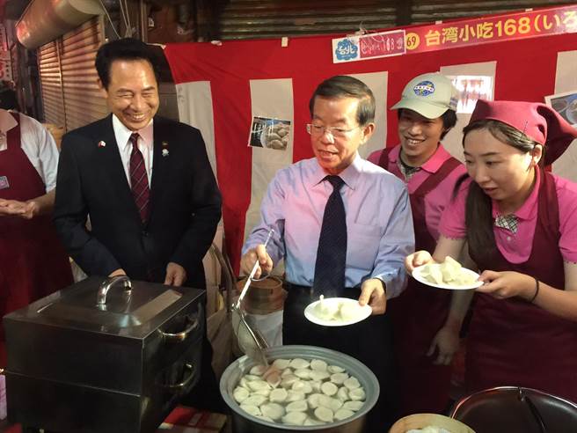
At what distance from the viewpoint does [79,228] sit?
2.31 metres

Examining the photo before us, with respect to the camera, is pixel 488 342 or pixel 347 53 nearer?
pixel 488 342

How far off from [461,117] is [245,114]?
6.12 feet

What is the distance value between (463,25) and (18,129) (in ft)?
10.00

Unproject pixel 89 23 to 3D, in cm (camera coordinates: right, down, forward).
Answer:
(-222, -215, 523)

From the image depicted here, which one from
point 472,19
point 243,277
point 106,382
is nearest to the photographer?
point 106,382

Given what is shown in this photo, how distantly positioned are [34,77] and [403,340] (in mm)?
9639

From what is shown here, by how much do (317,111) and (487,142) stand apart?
668mm

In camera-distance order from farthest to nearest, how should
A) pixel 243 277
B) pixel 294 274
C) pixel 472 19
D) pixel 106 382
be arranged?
pixel 243 277, pixel 472 19, pixel 294 274, pixel 106 382

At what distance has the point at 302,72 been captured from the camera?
13.3 ft

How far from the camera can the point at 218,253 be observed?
4090 mm

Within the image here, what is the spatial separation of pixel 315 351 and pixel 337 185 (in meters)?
0.73

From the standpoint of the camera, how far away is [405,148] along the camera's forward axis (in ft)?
8.75

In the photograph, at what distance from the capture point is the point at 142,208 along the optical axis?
2.35 m

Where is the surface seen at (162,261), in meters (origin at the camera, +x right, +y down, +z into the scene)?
(-0.65, 0.23, 2.43)

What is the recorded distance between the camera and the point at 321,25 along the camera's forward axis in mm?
4645

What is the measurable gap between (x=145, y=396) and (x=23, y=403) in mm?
402

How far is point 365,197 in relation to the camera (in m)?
2.08

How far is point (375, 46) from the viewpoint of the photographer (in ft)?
12.3

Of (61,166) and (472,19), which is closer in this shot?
(61,166)

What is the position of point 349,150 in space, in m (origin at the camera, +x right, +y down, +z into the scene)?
(0.26, -0.28, 1.98)

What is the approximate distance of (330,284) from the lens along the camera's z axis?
2.02m

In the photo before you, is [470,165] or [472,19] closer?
[470,165]
